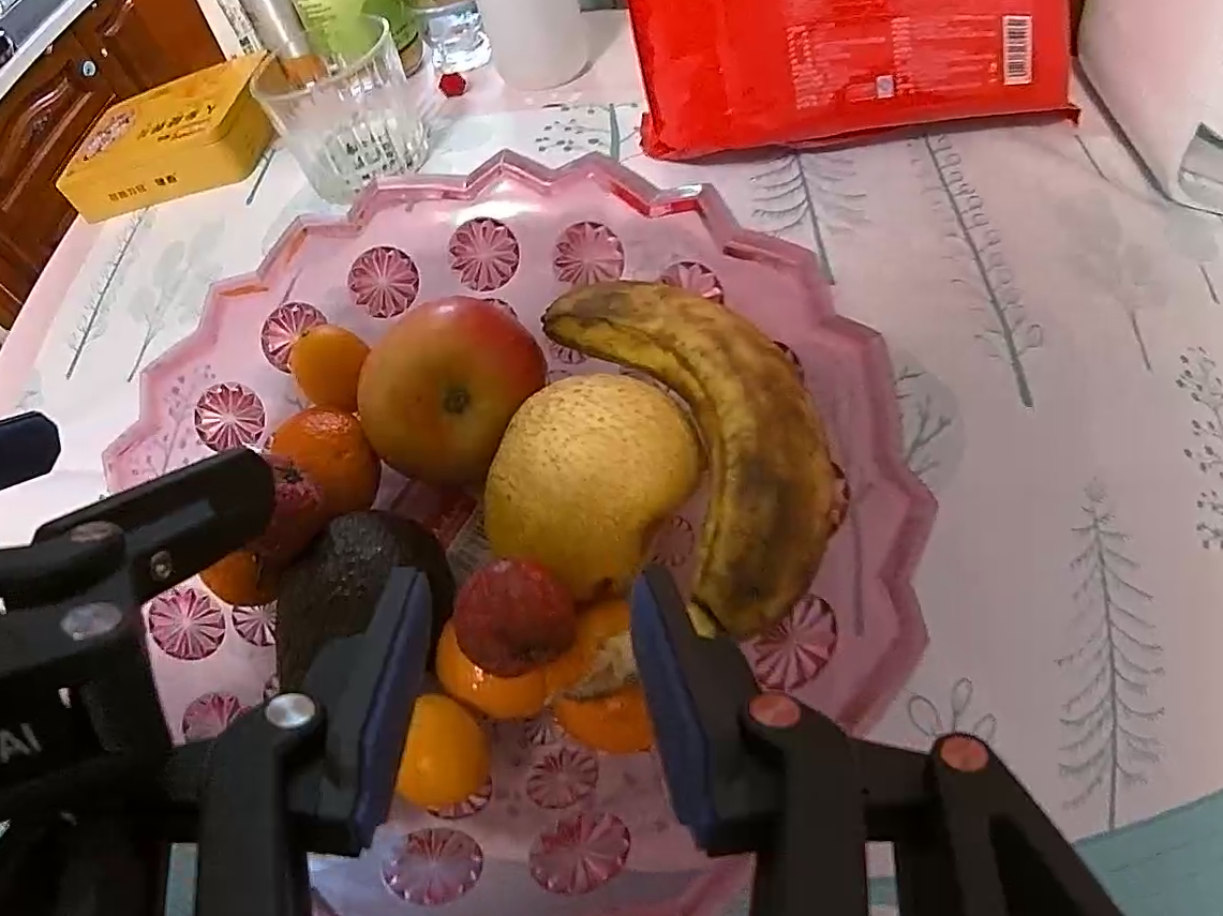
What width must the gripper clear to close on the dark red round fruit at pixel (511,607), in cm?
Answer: Approximately 3.3 centimeters
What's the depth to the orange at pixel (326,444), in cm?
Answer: Approximately 22.1 centimeters
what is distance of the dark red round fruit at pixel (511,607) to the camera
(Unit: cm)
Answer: Approximately 16.4 centimeters
